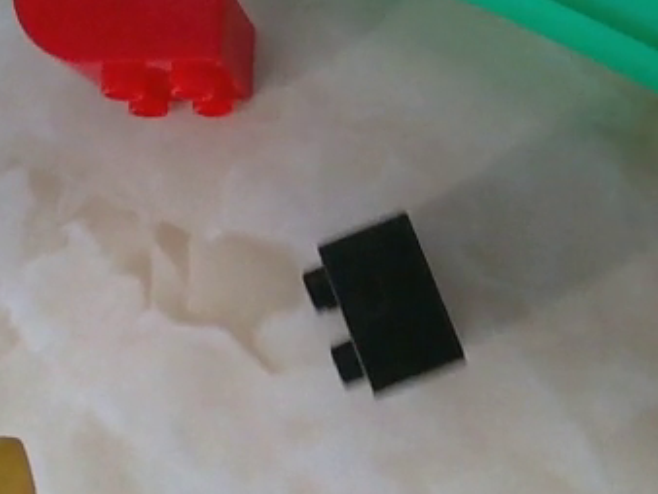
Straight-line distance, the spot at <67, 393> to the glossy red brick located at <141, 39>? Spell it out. Nine centimetres.
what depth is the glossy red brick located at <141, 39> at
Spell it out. Sixteen centimetres.
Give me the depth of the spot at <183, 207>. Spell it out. Nineteen centimetres.
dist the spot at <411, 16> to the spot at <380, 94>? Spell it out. Two centimetres.
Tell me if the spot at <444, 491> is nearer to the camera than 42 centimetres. Yes.
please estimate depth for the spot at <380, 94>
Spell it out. Nineteen centimetres.
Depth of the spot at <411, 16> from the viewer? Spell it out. Nineteen centimetres.
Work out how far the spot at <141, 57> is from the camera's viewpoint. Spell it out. Sixteen centimetres.
